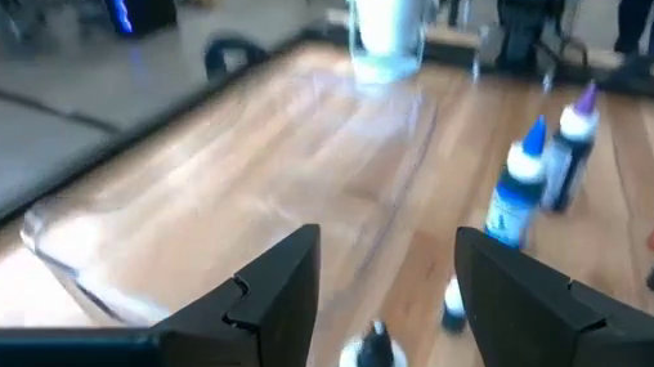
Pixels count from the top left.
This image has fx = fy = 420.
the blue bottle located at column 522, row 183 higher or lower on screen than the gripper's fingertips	higher
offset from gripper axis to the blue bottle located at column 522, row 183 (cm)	11.1 to the right, then 5.4 down
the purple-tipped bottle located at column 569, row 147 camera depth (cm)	35.6
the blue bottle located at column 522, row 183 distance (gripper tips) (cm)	22.5
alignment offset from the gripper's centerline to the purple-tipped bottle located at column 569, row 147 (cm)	17.2 to the right, then 4.3 down
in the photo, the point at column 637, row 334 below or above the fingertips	below
